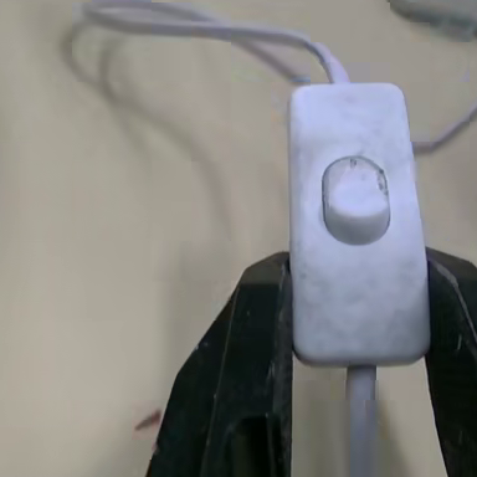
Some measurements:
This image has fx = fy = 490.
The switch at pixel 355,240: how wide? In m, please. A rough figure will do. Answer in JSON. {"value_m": 0.01}
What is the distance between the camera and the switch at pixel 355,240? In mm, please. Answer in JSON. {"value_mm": 86}
